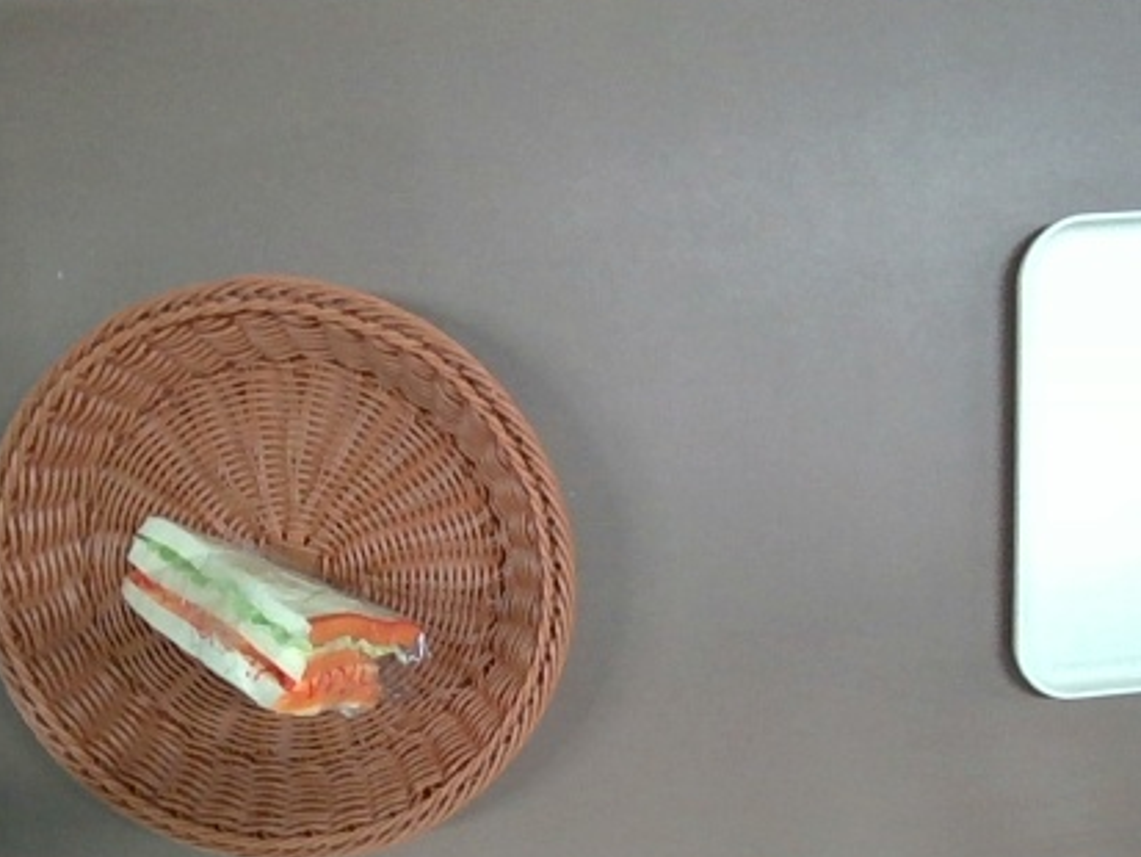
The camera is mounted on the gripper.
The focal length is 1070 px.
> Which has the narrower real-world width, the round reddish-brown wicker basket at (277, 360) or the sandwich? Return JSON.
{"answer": "sandwich"}
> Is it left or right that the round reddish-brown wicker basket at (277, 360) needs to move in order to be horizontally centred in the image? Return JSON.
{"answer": "right"}
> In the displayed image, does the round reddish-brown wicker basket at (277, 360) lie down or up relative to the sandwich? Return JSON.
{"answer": "up"}
